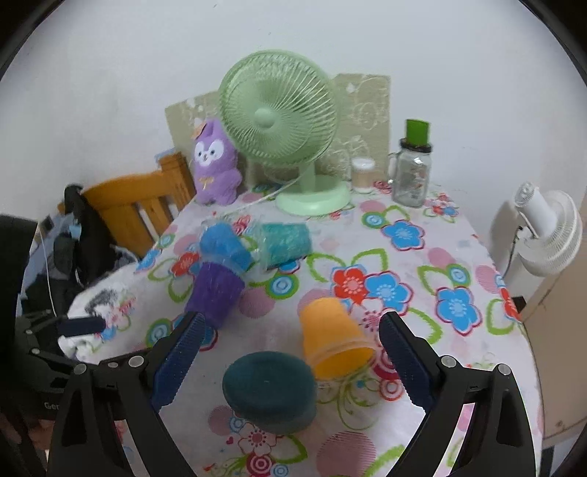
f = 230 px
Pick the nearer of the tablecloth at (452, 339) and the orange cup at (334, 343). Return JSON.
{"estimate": "orange cup"}
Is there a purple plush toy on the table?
Yes, near the back.
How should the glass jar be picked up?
Grip it gently but firmly around its body and keep it upright, since glass can break.
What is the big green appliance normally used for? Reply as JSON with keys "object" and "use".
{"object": "fan", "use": "blowing air to cool people or a room"}
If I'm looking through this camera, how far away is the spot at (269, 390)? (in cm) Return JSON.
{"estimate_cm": 12}
